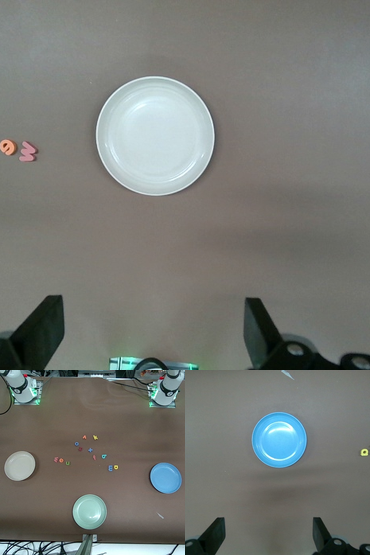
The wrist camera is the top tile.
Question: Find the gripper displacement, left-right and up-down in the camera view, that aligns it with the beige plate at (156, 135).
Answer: Left: 21 millimetres, then up: 115 millimetres.

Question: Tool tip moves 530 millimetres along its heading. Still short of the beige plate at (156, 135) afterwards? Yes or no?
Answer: No.

